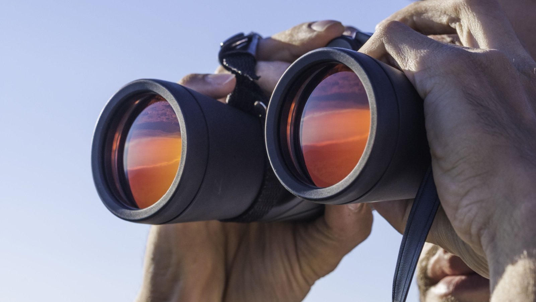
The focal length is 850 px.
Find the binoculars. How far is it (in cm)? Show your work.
Location: (270, 152)
Opposite edges: (93, 166), (423, 123)
Apparent size = sqrt((423 - 93)^2 + (166 - 123)^2) = 333 px
Physical size: about 13.7 cm
Depth = focal length * physical size / apparent size = 850 * 13.7 / 333 = 35.0 cm
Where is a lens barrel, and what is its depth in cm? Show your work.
Location: (199, 157)
Opposite edges: (95, 131), (318, 205)
Apparent size = sqrt((318 - 95)^2 + (205 - 131)^2) = 235 px
Physical size: about 10.4 cm
Depth = focal length * physical size / apparent size = 850 * 10.4 / 235 = 37.6 cm
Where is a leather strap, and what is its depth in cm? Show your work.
Location: (415, 236)
Opposite edges: (395, 301), (431, 167)
Apparent size = sqrt((431 - 395)^2 + (301 - 167)^2) = 139 px
Physical size: about 5.3 cm
Depth = focal length * physical size / apparent size = 850 * 5.3 / 139 = 32.4 cm
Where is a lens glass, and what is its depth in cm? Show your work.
Location: (332, 124)
Opposite edges: (326, 186), (339, 64)
Apparent size = sqrt((339 - 326)^2 + (186 - 64)^2) = 123 px
Physical size: about 4.9 cm
Depth = focal length * physical size / apparent size = 850 * 4.9 / 123 = 33.9 cm
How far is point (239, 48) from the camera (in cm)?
46.0
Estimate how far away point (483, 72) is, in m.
0.321
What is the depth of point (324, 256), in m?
0.506
